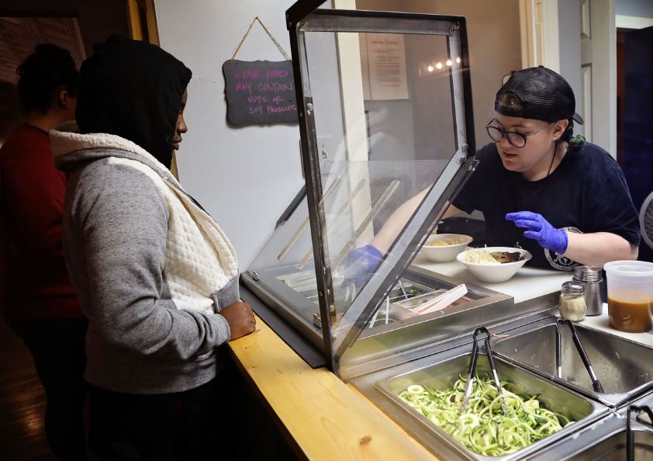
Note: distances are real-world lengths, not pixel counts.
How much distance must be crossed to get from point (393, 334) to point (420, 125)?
21.4 inches

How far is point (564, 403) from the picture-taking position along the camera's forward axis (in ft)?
2.97

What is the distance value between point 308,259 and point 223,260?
0.44 meters

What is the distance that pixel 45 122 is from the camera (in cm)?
178

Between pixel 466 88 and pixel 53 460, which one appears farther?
pixel 53 460

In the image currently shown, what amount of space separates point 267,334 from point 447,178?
0.66 meters

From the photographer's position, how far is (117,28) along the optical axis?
4.02 metres

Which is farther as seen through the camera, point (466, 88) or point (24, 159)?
point (24, 159)

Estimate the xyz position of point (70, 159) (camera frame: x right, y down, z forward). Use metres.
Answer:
(-0.59, -0.16, 1.07)

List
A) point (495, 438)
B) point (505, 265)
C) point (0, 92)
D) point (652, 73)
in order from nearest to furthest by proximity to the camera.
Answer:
point (495, 438), point (505, 265), point (652, 73), point (0, 92)

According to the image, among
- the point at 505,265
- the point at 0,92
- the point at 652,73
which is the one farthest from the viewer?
the point at 0,92

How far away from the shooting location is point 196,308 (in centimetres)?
119

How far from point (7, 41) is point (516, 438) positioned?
17.8 feet

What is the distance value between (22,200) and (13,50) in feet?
13.4

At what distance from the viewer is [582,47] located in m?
3.01

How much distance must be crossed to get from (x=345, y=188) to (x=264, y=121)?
101 centimetres

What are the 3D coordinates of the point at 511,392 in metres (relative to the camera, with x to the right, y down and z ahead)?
(0.40, 0.35, 1.00)

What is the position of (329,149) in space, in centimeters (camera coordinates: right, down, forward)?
(1, -20, 113)

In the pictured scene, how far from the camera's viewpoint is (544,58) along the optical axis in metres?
2.75

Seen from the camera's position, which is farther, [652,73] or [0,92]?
[0,92]

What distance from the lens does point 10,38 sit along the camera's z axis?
4418mm

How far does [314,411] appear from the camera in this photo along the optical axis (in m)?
0.89

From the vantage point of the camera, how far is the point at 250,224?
84.0 inches
